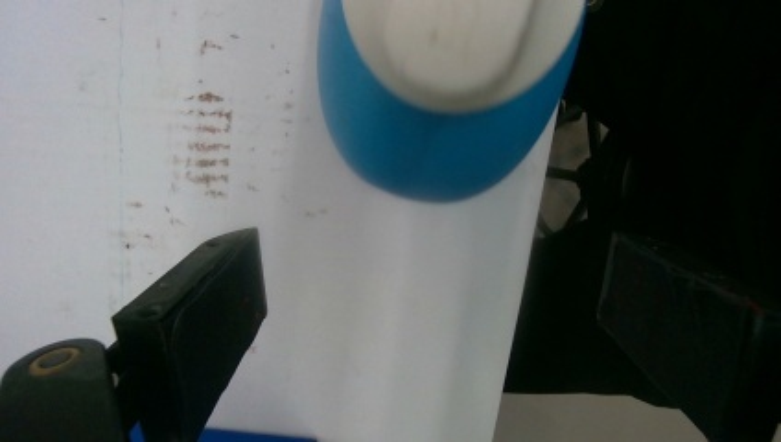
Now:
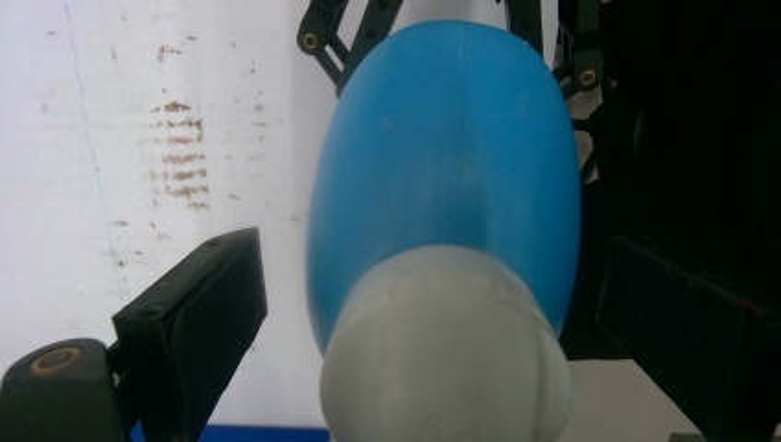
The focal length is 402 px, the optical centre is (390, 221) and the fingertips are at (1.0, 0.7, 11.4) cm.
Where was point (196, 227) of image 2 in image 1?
[210, 214]
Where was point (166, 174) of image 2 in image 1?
[189, 160]
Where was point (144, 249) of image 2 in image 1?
[154, 233]
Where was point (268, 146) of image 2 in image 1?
[291, 142]
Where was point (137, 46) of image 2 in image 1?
[182, 39]
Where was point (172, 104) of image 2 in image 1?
[206, 94]
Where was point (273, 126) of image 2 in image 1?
[299, 124]
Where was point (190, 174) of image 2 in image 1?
[213, 162]
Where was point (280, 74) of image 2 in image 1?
[312, 77]
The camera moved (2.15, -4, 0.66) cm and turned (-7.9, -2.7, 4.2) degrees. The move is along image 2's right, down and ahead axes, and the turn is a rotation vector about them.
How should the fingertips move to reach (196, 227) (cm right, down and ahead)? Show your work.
In image 1: (210, 214)
Lens distortion: small
Without the rotation = (210, 214) rotated by (7.9, 2.7, -4.2) degrees = (229, 171)
Parallax in y = 171 - 227 = -56 px
Pixels from centre = 171 - 221 = -50 px
Depth = (focal length × move down - pixels from centre × move ahead) / parallax = (402 × (-4) - (-50) × 0.66) / (-56) = (-1608 - (-33)) / (-56) = -1575 / (-56) = 28.1 cm
Right of the camera ≈ -13.8 cm
Down from the camera ≈ 0.4 cm
From the fingertips = (right, down, depth) - fingertips = (-13.8, 0.4, 28.1) - (1.0, 0.7, 11.4) = (-14.8, -0.3, 16.7) cm
Is that point where the fingertips would close? no
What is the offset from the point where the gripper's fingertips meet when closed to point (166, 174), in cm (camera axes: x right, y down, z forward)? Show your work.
In image 1: (189, 160)
Lens distortion: small
Without the rotation = (189, 160) rotated by (7.9, 2.7, -4.2) degrees = (201, 118)
Parallax in y = 118 - 174 = -56 px
Pixels from centre = 118 - 221 = -103 px
Depth = (focal length × move down - pixels from centre × move ahead) / parallax = (402 × (-4) - (-103) × 0.66) / (-56) = (-1608 - (-67.98)) / (-56) = -1540.02 / (-56) = 27.5 cm
Right of the camera ≈ -15.5 cm
Down from the camera ≈ -3.3 cm
From the fingertips = (right, down, depth) - fingertips = (-15.5, -3.3, 27.5) - (1.0, 0.7, 11.4) = (-16.5, -4.0, 16.1) cm
Is that point where the fingertips would close? no
